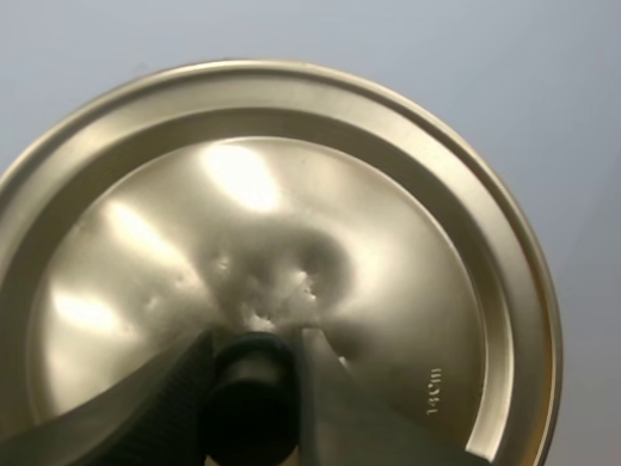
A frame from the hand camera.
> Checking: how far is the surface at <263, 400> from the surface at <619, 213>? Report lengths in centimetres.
48.7 cm
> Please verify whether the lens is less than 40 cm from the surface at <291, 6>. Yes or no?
yes
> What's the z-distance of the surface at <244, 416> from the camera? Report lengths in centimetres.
11.0 cm
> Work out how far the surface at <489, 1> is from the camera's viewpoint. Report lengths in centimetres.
38.1 cm
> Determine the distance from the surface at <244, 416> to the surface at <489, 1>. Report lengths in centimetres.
39.2 cm
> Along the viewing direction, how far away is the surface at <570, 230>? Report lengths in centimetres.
45.8 cm
